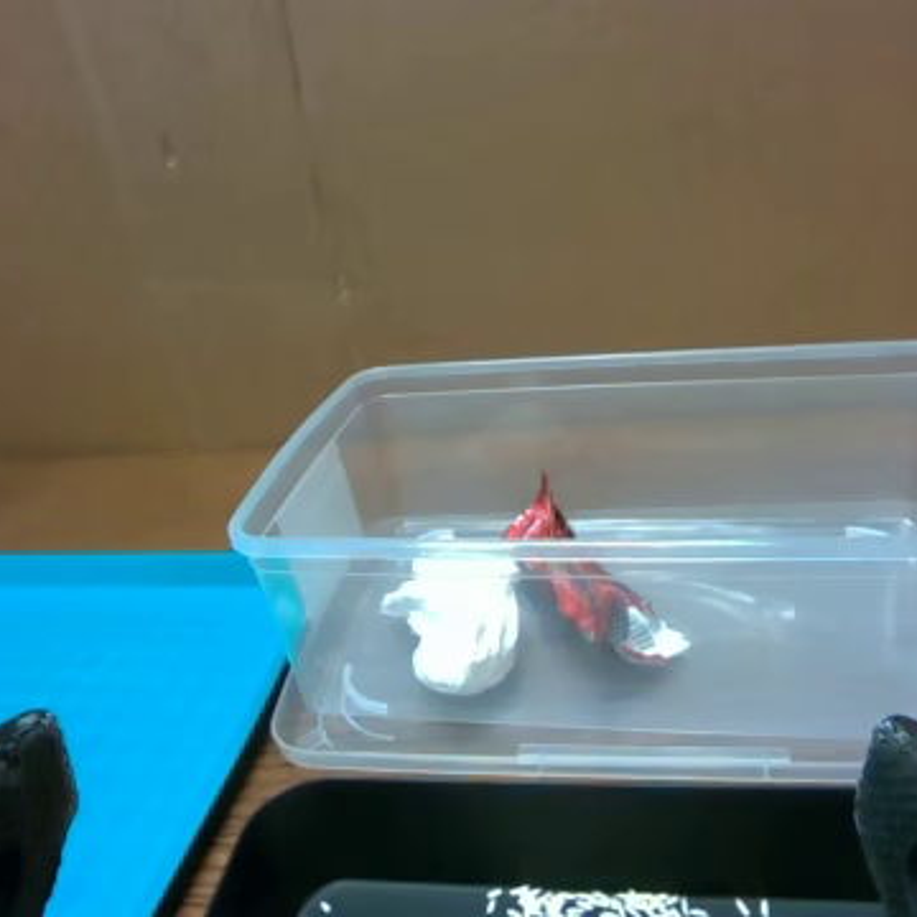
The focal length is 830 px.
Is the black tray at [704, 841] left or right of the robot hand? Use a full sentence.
To center on the black tray, the arm must translate right.
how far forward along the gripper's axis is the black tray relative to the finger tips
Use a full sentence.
Along the gripper's pointing direction, the black tray lies ahead of the fingertips by 119mm.
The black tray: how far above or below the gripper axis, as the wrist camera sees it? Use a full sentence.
The gripper-frame vertical offset from the gripper line to the black tray comes out to 153mm down.
